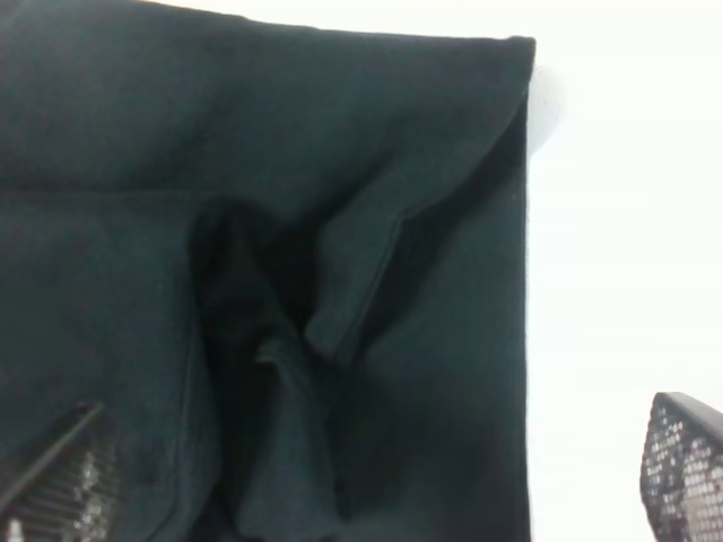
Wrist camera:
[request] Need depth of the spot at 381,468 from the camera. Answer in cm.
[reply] 20.3 cm, roughly.
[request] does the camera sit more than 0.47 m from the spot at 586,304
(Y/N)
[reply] N.
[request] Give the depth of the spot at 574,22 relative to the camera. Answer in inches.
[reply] I'd estimate 7.6 in.
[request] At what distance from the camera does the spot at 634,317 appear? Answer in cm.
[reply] 20.6 cm or so.
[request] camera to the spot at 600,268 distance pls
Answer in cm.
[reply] Approximately 20.4 cm.
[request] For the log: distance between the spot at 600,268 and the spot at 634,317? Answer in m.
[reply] Roughly 0.018 m in a straight line.
